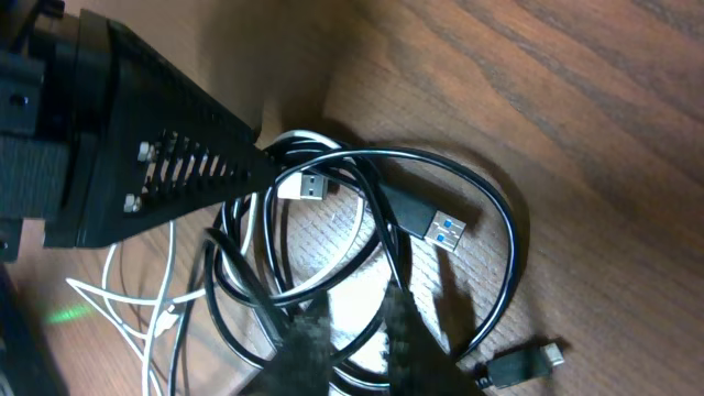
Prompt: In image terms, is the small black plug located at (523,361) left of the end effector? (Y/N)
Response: N

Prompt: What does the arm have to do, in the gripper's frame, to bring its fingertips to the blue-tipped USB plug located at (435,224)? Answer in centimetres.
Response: right by 3.3 centimeters, up by 0.3 centimeters, forward by 5.1 centimeters

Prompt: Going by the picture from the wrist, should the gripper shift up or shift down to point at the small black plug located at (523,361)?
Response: down

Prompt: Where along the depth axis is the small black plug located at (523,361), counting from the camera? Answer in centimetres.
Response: ~13.1 centimeters

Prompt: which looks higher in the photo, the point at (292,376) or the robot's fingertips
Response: the robot's fingertips

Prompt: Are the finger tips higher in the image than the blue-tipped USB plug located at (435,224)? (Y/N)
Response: N

